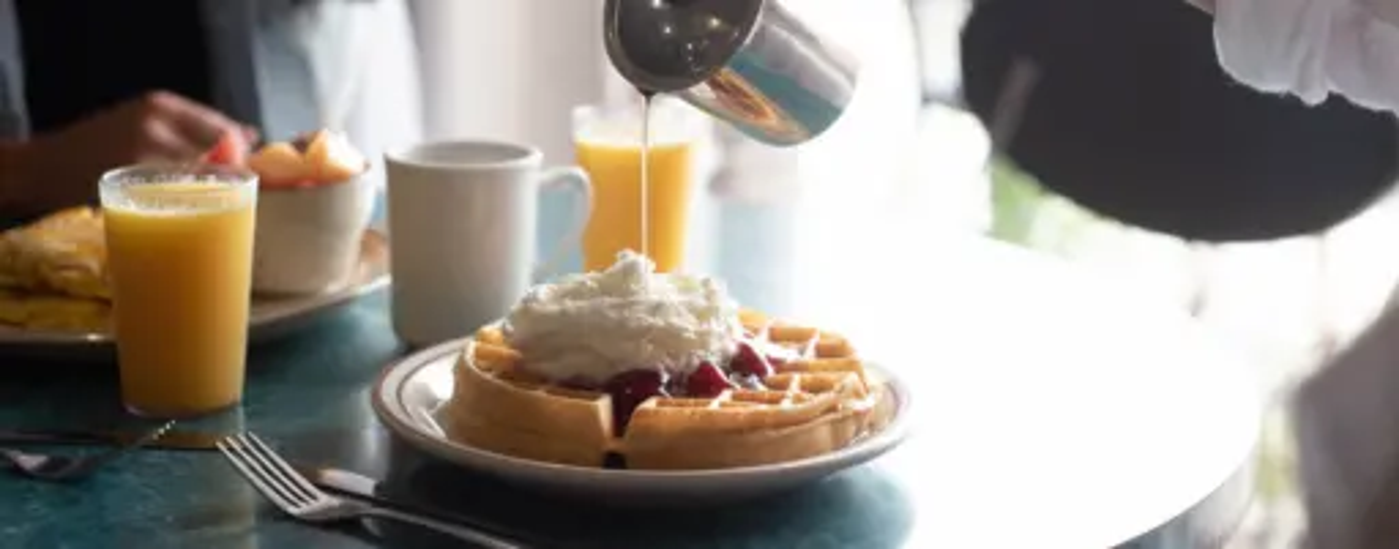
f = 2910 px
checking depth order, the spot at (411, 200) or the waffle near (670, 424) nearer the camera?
The waffle near (670, 424)

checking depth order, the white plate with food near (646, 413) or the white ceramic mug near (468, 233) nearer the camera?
The white plate with food

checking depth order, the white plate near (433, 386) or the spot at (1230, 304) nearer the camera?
The white plate near (433, 386)

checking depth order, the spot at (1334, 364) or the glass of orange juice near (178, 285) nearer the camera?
The glass of orange juice near (178, 285)

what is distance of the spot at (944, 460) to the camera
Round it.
4 feet

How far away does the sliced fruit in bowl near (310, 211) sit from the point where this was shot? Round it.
5 feet

